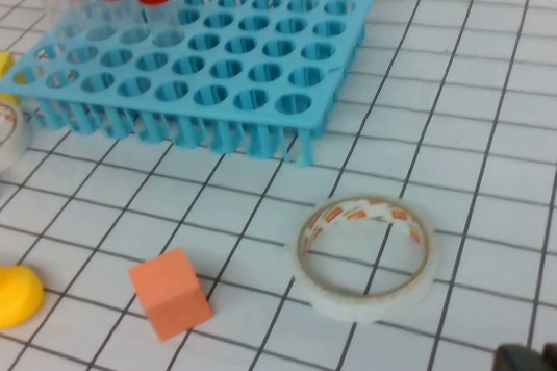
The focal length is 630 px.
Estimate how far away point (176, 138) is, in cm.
50.9
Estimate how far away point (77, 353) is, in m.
0.393
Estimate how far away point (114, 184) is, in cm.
48.9
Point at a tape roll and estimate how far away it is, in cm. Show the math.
Pixel: (340, 303)
Endpoints: (292, 258), (437, 258)
Size in the image = 437 - 292 = 145 px
Actual size ~ 9.0 cm
Distance from the camera = focal length * actual size / size in the image = 630 * 9.0 / 145 = 39.1 cm
